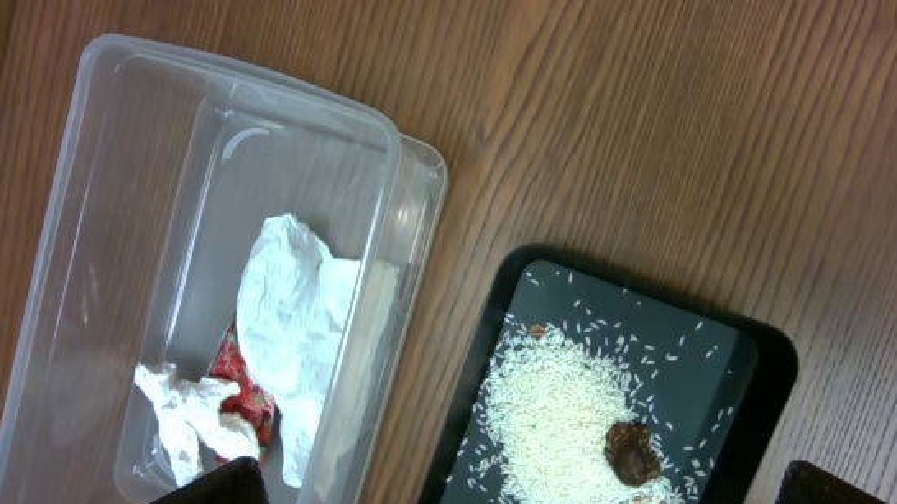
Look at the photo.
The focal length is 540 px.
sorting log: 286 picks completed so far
> how much further forward from the jaw tips to the napkin near (x=294, y=329)
Answer in centimetres.
Roughly 23.9 cm.
> What's the approach distance from the fingertips to the brown scrap near (x=631, y=452) (centimetres)?
Roughly 21.3 cm.
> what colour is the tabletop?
The tabletop is brown.
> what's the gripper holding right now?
nothing, it's empty
> How far forward, along the gripper's axis, is the red wrapper near (x=245, y=386) from the tips of the jaws (centimetres)?
Roughly 23.1 cm.
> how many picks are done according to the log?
286 picks
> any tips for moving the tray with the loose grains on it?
keep it level and move slowly
> Suppose you drive the end effector forward by 9 cm. Would you still come up short of the black tray near (x=746, y=378)?
Yes.
